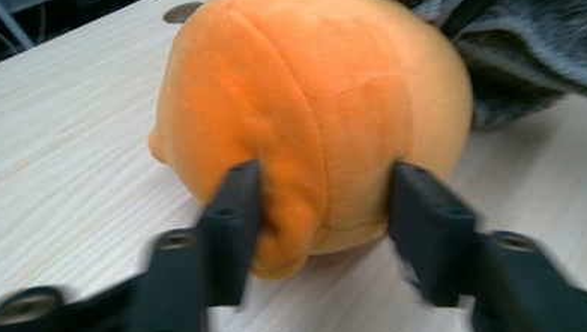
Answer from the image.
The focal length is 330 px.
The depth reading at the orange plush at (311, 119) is 0.103 m.
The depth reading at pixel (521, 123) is 0.199 m.
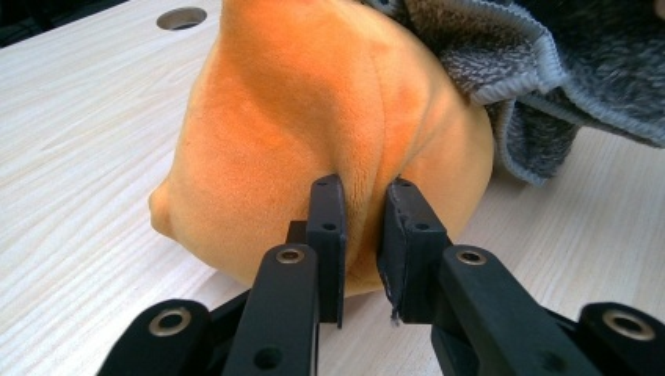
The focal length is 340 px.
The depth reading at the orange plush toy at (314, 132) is 0.100 m.
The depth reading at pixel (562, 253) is 0.176 m.
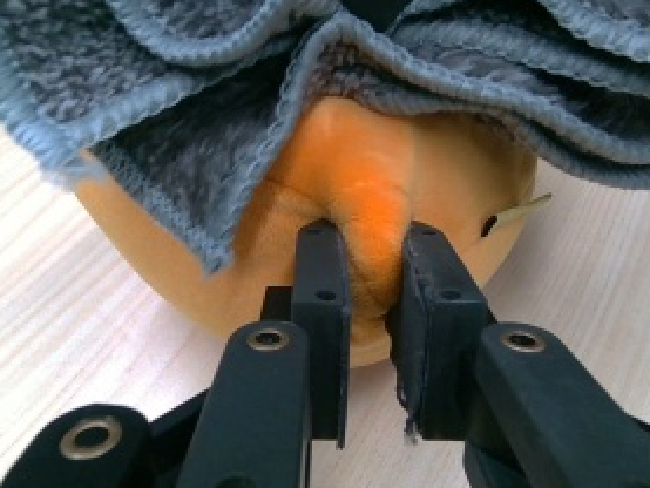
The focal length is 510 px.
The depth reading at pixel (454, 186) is 0.099 m.
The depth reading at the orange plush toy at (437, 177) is 0.095 m.
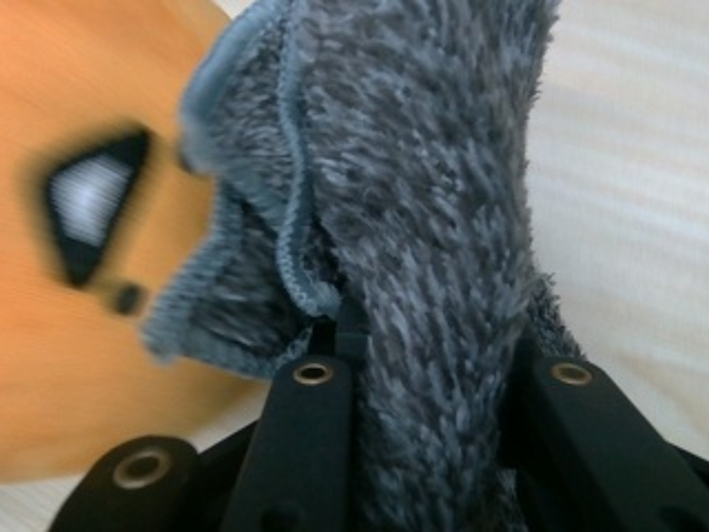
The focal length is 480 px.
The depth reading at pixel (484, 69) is 0.074 m.
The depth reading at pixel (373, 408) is 0.074 m.
